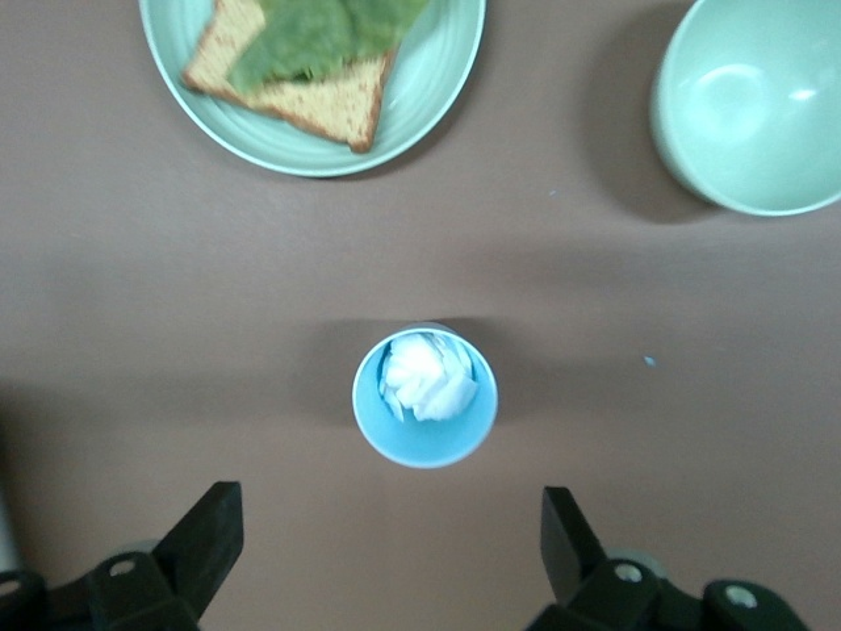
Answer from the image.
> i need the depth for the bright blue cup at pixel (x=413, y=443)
About 29.8cm.
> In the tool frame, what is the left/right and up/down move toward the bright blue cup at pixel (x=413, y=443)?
Right by 0.3cm and down by 2.1cm.
